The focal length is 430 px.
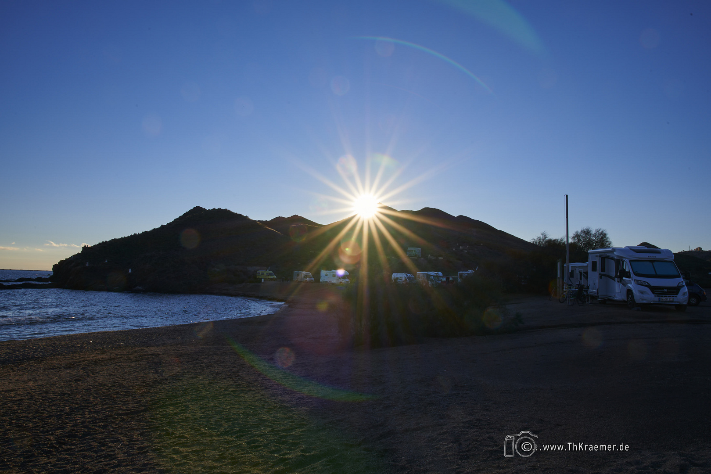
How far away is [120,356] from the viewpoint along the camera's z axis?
11.6 metres

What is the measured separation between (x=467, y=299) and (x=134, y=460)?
11066 millimetres

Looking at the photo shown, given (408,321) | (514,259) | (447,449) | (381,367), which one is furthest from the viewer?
(514,259)

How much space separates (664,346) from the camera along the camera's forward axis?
8.88 meters

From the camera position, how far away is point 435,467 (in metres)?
3.89

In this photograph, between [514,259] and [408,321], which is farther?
[514,259]

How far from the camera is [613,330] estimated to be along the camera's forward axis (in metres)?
11.8

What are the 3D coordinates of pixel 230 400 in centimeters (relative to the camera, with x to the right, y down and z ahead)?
(-198, 259, 676)

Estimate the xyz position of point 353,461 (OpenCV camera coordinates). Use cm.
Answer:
(-2, 217, 413)

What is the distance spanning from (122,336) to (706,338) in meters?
18.0

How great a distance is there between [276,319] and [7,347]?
411 inches

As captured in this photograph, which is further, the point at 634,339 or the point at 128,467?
the point at 634,339

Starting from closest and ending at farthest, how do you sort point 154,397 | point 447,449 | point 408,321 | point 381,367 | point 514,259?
point 447,449 < point 154,397 < point 381,367 < point 408,321 < point 514,259

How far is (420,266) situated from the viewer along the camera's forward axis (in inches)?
2233

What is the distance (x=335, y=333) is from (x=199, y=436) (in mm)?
10440

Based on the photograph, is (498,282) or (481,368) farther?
(498,282)

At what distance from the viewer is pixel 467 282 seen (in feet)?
47.2

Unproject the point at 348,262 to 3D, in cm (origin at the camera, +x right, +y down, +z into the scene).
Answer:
(-129, 456, 7594)

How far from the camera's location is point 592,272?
21.4m

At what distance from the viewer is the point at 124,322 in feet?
73.8

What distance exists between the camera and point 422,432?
4.84 meters

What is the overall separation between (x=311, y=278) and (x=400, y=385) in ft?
159

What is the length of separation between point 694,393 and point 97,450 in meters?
7.41
